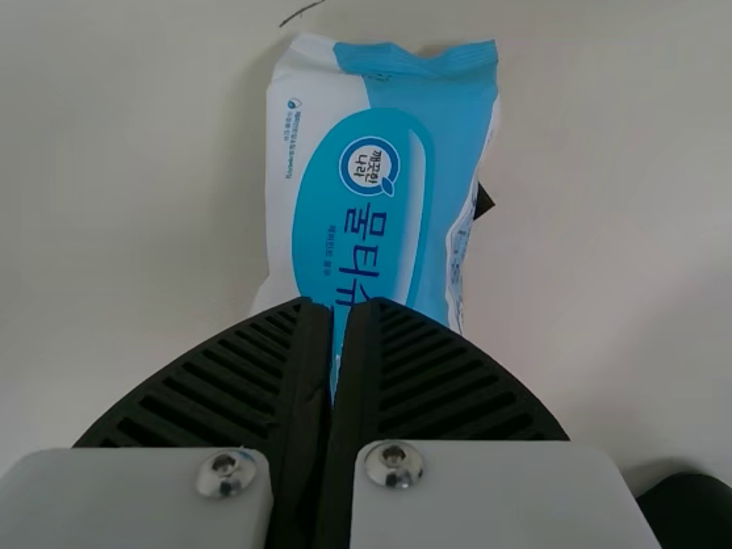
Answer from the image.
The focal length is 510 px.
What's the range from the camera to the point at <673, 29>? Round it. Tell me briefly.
Looking through the camera, the point at <673, 29> is about 20cm away.
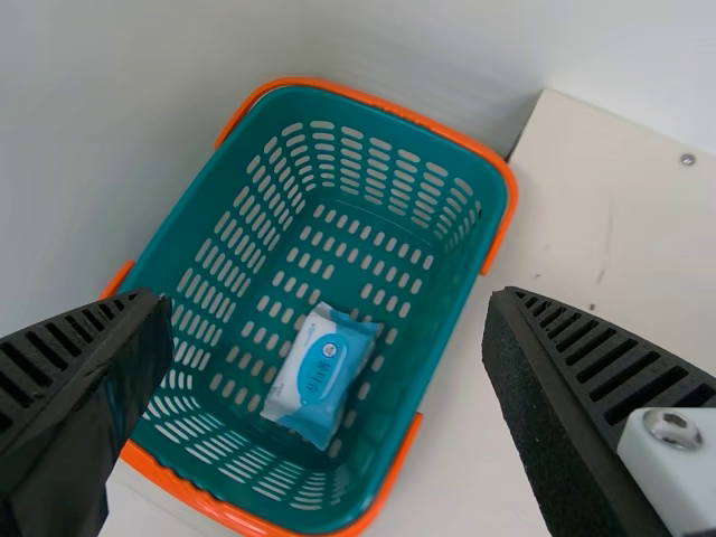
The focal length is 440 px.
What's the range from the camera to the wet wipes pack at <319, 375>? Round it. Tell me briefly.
Looking through the camera, the wet wipes pack at <319, 375> is about 48cm away.
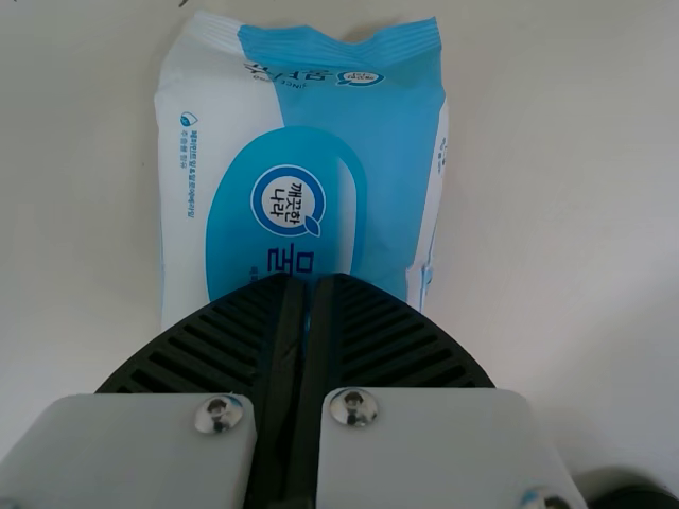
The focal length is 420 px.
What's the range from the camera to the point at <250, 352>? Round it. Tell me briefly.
Looking through the camera, the point at <250, 352> is about 9cm away.
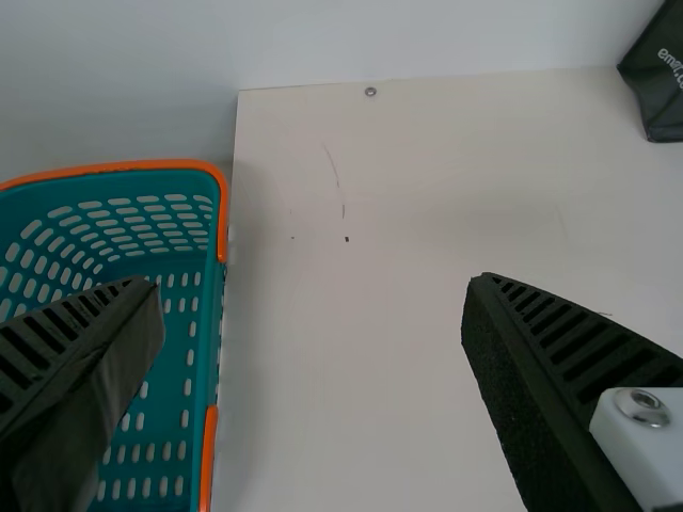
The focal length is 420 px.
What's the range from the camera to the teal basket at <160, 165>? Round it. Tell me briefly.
Looking through the camera, the teal basket at <160, 165> is about 44cm away.
